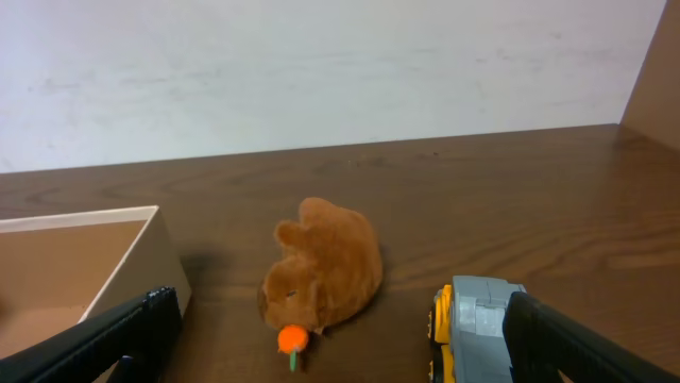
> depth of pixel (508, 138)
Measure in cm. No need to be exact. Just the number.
61
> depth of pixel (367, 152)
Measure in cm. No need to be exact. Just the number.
59
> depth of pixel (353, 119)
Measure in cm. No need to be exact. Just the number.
60
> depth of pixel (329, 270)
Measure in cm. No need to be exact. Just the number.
26
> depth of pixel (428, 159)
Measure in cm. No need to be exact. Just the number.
56
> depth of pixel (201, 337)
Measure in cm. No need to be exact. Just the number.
29
